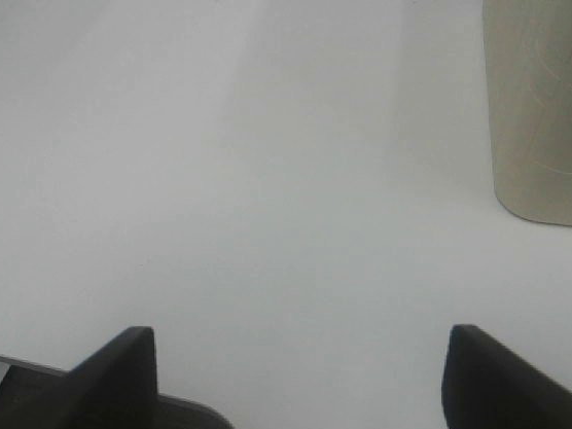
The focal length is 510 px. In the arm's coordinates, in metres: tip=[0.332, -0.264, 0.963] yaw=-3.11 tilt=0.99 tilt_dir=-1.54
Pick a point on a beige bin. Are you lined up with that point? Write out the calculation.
Beige bin: pixel (557, 114)
Spot straight below the gripper: below the image
Error right in the image ~ 0.165 m
Error up in the image ~ 0.202 m
Image right, in the arm's axes = (cos(yaw), sin(yaw)) = (cos(-3.11), sin(-3.11)) = (-1.000, -0.032)
Image up, in the arm's axes = (-sin(yaw), cos(yaw)) = (0.032, -1.000)
Move = error right * image right + error up * image up = 0.165 * (-1.000, -0.032) + 0.202 * (0.032, -1.000) = (-0.159, -0.207) m
Goal = tip + move = (0.332, -0.264) + (-0.159, -0.207) = (0.173, -0.471) m
Length of the move = sqrt((-0.159)**2 + (-0.207)**2) = 0.261 m
Lined up (within 0.02 m)? 0.261 >= 0.02, so no
